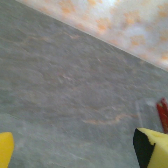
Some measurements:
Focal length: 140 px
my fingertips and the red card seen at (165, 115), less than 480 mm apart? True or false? True.
